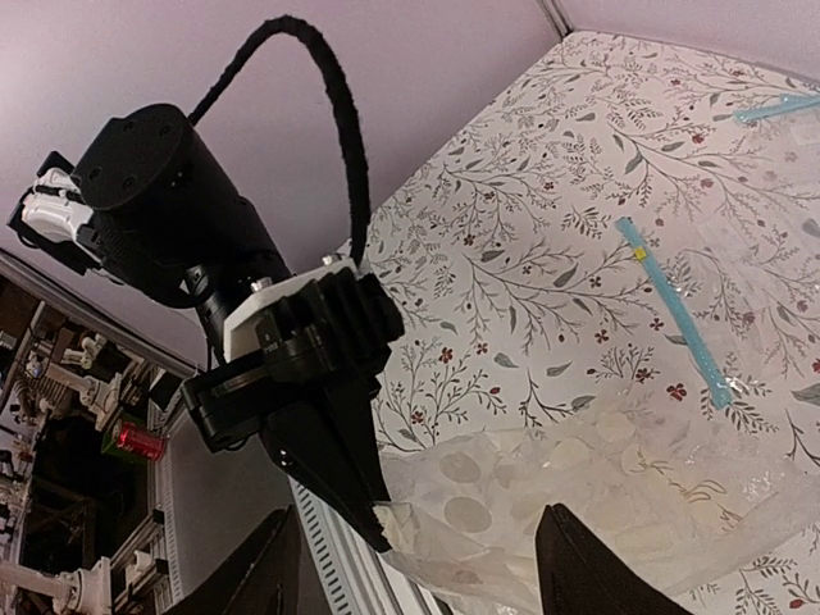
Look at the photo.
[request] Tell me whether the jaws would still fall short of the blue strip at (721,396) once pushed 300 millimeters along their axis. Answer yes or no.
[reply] no
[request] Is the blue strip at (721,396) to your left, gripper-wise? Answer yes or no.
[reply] no
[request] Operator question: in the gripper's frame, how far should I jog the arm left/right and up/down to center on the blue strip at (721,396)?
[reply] right: 251 millimeters, down: 103 millimeters
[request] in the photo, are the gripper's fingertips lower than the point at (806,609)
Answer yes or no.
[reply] no
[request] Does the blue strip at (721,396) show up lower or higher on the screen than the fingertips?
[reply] higher
